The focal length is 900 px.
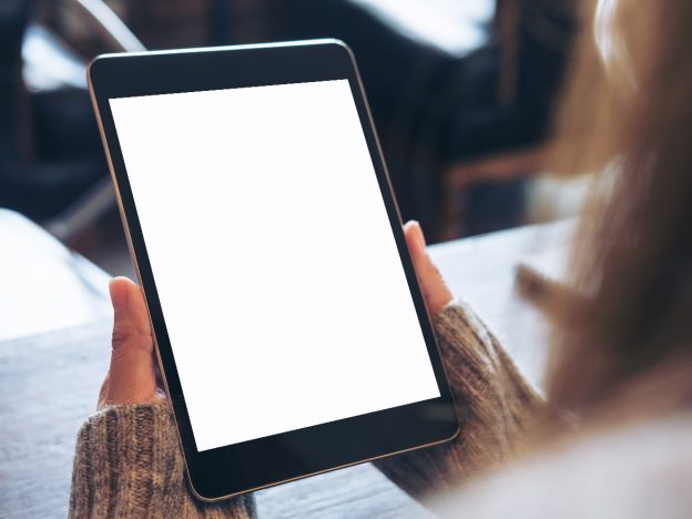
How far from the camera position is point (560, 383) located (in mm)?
200

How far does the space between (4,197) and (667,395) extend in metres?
1.59

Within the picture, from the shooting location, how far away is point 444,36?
5.55 ft

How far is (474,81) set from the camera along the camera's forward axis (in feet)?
5.93

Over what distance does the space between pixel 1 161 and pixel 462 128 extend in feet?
2.85

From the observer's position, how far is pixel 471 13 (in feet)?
6.69

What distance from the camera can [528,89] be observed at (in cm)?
185

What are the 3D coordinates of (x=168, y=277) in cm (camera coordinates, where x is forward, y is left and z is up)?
(41, 8, -1)

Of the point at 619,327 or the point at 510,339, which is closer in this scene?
the point at 619,327

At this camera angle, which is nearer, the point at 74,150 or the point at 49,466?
the point at 49,466

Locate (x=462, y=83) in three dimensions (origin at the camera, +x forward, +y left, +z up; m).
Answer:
(1.70, -0.22, 0.33)

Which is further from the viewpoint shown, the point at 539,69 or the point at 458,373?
the point at 539,69

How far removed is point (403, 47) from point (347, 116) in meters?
1.31

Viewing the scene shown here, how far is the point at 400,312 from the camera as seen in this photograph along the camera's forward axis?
1.49ft

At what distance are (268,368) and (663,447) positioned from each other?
233 millimetres

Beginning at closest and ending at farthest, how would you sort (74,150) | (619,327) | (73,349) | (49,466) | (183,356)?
(619,327)
(183,356)
(49,466)
(73,349)
(74,150)

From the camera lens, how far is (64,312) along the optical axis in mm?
728

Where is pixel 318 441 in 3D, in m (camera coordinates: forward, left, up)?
(0.41, 0.01, -0.08)

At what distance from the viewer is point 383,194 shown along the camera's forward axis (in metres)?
0.47

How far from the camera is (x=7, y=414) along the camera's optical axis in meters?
0.54

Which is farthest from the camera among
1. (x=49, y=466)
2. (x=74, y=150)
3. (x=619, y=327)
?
(x=74, y=150)

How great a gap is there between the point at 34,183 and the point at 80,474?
1.35 metres

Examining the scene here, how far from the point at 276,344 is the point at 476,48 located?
54.4 inches
